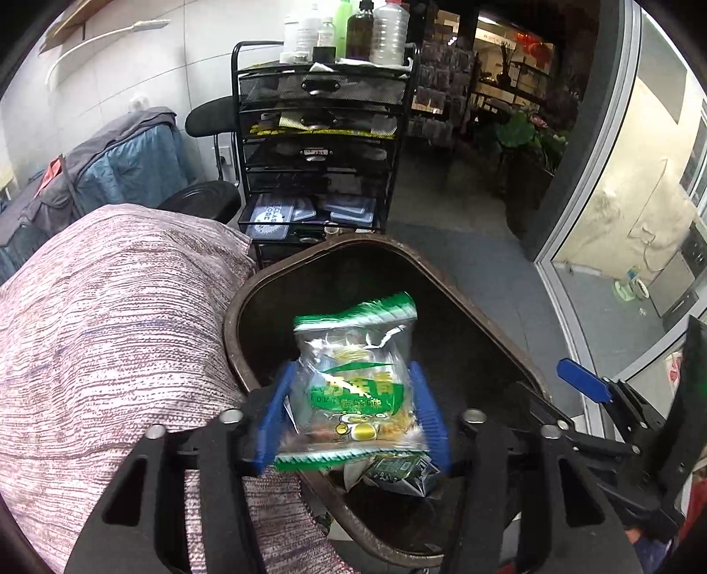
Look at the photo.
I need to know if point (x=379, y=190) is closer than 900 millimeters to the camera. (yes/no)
Yes.
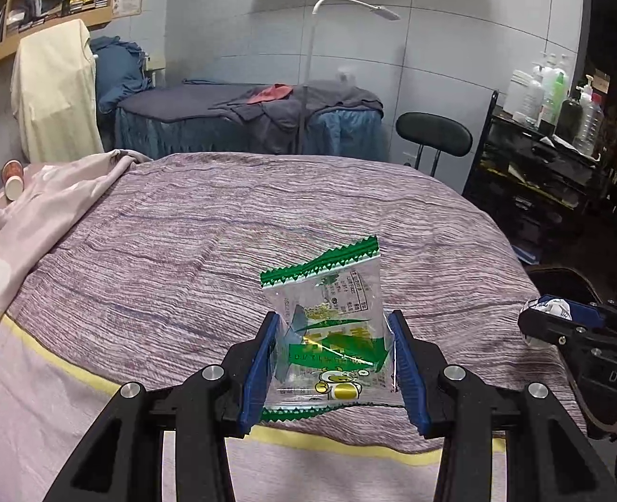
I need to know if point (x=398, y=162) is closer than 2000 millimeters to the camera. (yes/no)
Yes.
